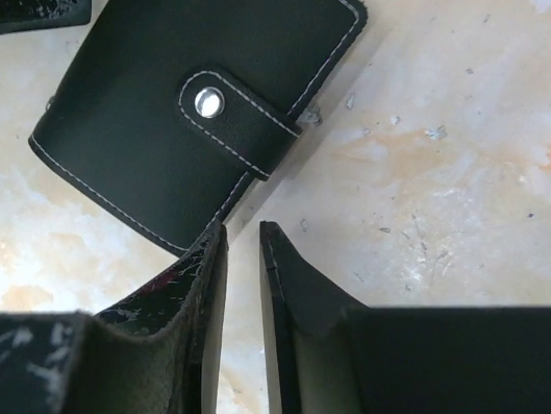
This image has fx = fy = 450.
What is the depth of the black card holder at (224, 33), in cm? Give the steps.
True size: about 7.8 cm
Opposite edges: (100, 16), (292, 142)
Size in the image = sqrt((292 - 100)^2 + (142 - 16)^2) = 230 px
Distance = focal length * true size / size in the image = 450 * 7.8 / 230 = 15.3 cm
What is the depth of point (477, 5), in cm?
14.7
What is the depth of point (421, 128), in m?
0.154
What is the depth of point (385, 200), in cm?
15.9
